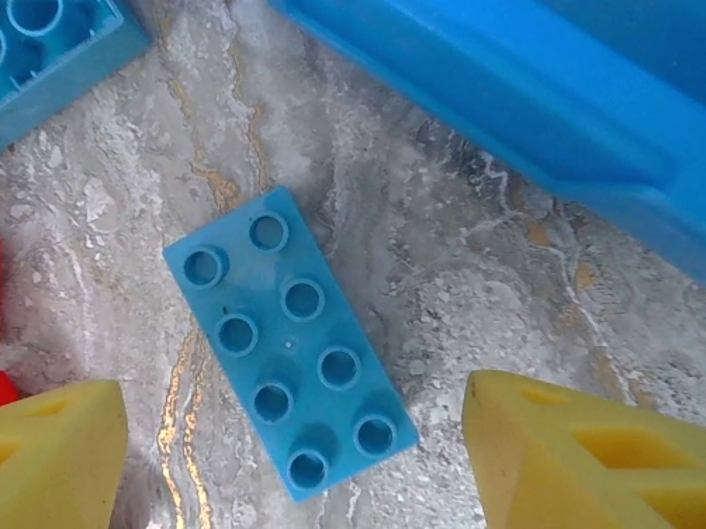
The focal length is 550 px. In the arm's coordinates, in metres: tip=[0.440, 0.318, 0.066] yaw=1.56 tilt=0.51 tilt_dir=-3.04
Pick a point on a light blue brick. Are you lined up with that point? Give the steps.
Light blue brick: pixel (289, 360)
Going straight down, the gripper lands at: (300, 362)
Error right in the image ≈ -0.002 m
Error up in the image ≈ 0.000 m
Image right, in the arm's axes = (cos(yaw), sin(yaw)) = (cos(1.56), sin(1.56)) = (0.011, 1.000)
Image up, in the arm's axes = (-sin(yaw), cos(yaw)) = (-1.000, 0.011)
Move = error right × image right + error up × image up = -0.002 × (0.011, 1.000) + 0.000 × (-1.000, 0.011) = (0.000, -0.002) m
Goal = tip + move = (0.440, 0.318) + (0.000, -0.002) = (0.440, 0.316) m
Distance to move = √(0.000² + (-0.002)²) = 0.002 m
Lined up (within 0.02 m)? 0.002 < 0.02, so yes
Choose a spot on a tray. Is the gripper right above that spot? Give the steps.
Tray: pixel (469, 65)
Going straight down, the gripper lands at: (300, 362)
Error right in the image ≈ 0.029 m
Error up in the image ≈ 0.054 m
Image right, in the arm's axes = (cos(yaw), sin(yaw)) = (cos(1.56), sin(1.56)) = (0.011, 1.000)
Image up, in the arm's axes = (-sin(yaw), cos(yaw)) = (-1.000, 0.011)
Move = error right × image right + error up × image up = 0.029 × (0.011, 1.000) + 0.054 × (-1.000, 0.011) = (-0.054, 0.030) m
Goal = tip + move = (0.440, 0.318) + (-0.054, 0.030) = (0.386, 0.348) m
Distance to move = √((-0.054)² + 0.030²) = 0.062 m
Lined up (within 0.02 m)? 0.062 ≥ 0.02, so no
